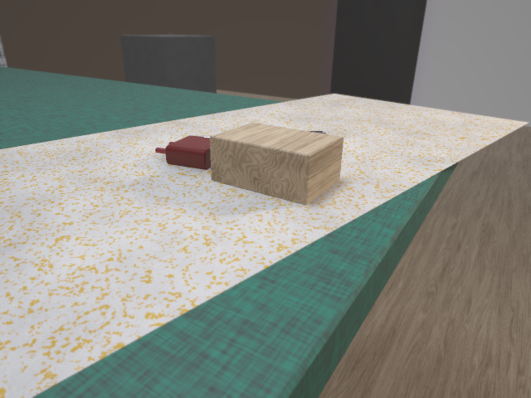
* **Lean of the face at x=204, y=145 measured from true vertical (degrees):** 89°
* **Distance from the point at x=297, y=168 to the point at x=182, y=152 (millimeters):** 103 millimetres
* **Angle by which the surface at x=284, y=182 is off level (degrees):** 90°
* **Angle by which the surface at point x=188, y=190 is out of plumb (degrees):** 90°
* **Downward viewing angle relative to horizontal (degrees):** 24°
